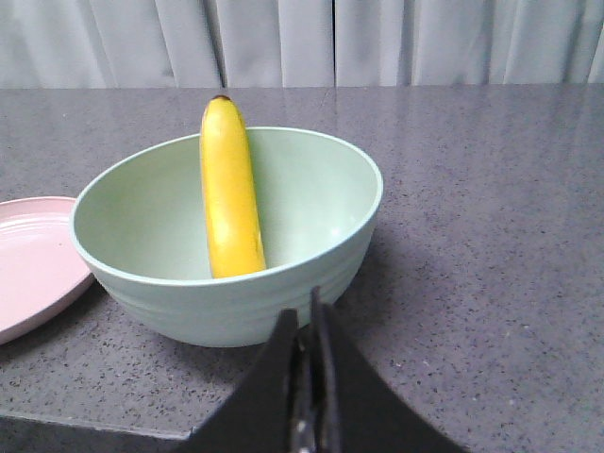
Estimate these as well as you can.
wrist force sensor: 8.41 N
Question: What's the distance to the surface at column 276, row 428 from the camera position (cm)? Number only.
Answer: 6.6

Question: closer to camera: the surface at column 590, row 206 or the banana located at column 230, row 193?
Answer: banana located at column 230, row 193

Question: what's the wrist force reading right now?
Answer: 8.41 N

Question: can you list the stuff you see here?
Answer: a pale green bowl, a banana, a pink dish, a speckled counter, a light panelled backdrop and a dark gripper.

Question: Is the surface at column 556, row 178 more than 90 cm from where the picture was taken? (Y/N)
Answer: N

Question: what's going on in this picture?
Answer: a pale green bowl with a yellow banana in it sits on a dark speckled countertop, with part of a pink dish beside it and a dark gripper in front.

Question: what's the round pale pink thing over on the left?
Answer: a plate or shallow dish

Question: Is the bowl located at column 311, row 275 further away from the camera than the surface at column 246, row 395? (Y/N)
Answer: Y

